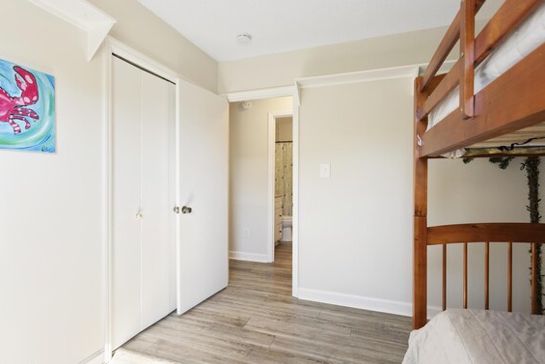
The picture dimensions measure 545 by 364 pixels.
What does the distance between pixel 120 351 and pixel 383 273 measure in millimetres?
2095

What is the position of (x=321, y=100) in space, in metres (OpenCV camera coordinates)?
(0.45, -0.76, 2.56)

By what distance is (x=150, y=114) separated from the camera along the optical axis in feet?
6.62

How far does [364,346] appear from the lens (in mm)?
1868

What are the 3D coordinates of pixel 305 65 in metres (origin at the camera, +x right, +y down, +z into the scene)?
(0.30, -1.10, 2.59)

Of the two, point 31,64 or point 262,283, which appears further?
point 262,283

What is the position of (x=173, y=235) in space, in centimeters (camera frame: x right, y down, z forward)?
(-85, 45, 225)

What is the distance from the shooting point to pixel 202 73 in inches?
102

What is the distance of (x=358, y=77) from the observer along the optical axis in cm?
239

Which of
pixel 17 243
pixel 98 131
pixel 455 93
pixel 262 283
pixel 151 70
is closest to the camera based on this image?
pixel 455 93

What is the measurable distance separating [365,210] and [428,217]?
49cm

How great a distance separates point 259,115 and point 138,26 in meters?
2.02

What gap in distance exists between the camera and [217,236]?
8.77 ft

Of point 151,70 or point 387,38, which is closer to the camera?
point 151,70

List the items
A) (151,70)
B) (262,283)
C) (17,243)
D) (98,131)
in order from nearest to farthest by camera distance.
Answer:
(17,243) < (98,131) < (151,70) < (262,283)

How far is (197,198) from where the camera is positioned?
7.77ft

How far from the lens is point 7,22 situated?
117 cm

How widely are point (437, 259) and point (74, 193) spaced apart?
263 centimetres

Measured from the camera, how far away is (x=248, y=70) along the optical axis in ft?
9.05

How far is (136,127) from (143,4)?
88 centimetres

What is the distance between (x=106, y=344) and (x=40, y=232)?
0.83 meters

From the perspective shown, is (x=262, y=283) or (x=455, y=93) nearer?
(x=455, y=93)

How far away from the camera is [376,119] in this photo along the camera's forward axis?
242cm
